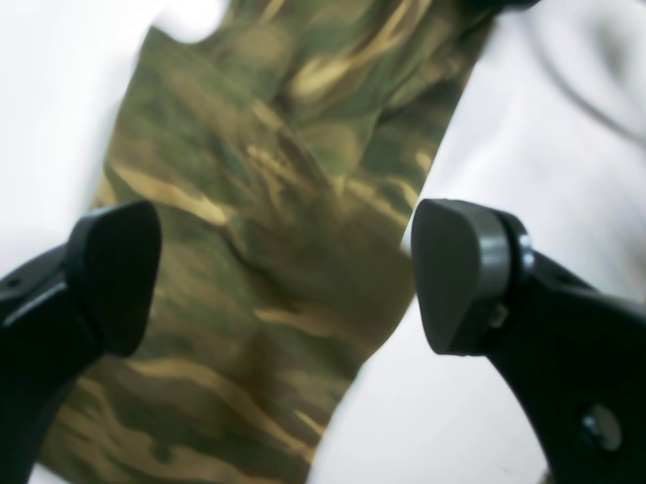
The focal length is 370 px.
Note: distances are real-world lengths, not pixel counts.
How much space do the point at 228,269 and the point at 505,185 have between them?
186 mm

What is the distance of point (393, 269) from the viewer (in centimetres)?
21.3

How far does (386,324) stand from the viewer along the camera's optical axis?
0.215 m

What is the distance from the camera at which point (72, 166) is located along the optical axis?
19.1 centimetres

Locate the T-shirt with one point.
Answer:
[262,202]

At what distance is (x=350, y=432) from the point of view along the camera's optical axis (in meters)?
0.211

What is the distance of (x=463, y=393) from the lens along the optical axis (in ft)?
0.737

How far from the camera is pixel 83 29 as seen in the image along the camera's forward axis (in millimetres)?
195

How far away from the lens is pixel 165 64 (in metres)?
0.204

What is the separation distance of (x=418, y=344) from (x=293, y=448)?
9.4cm

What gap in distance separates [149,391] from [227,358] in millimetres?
45

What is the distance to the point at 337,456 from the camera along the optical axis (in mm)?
211

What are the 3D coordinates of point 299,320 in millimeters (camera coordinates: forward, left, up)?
(210, 14, -46)

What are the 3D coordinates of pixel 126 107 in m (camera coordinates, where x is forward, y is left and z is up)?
(0.199, 0.111, 0.076)
